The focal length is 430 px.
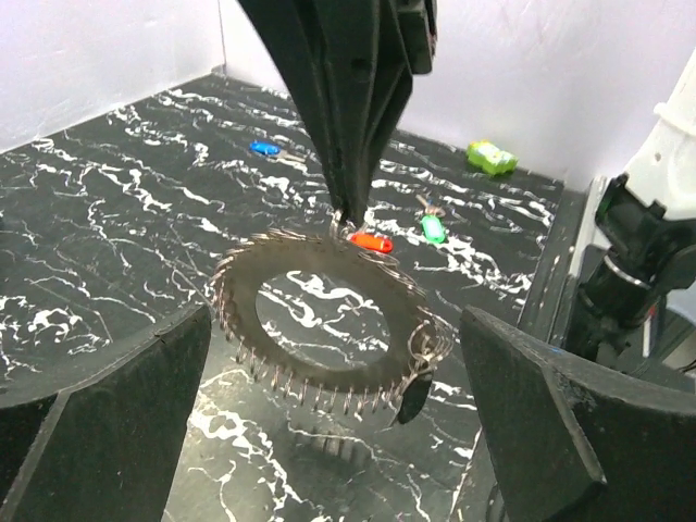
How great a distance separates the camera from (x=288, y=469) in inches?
12.23

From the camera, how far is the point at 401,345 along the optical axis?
239 millimetres

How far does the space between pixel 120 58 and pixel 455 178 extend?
1.903ft

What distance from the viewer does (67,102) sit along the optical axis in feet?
2.137

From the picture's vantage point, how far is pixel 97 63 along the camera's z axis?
66.9 centimetres

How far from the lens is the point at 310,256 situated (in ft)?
0.747

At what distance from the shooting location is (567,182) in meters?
0.675

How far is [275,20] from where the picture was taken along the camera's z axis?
14.8cm

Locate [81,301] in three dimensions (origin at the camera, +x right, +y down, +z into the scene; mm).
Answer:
(-251, 36, 410)

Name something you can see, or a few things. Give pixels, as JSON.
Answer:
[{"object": "keyring", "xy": [327, 375]}]

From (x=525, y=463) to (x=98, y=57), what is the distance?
31.55 inches

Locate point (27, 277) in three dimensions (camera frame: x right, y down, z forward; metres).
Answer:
(-0.317, 0.014, 0.427)

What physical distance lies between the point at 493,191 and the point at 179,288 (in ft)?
1.450

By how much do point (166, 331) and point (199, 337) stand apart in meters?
0.024

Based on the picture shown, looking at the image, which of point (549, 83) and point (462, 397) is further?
point (549, 83)

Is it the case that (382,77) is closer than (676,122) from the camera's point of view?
Yes

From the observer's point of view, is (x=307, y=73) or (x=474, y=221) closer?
(x=307, y=73)

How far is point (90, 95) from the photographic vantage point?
0.679 metres
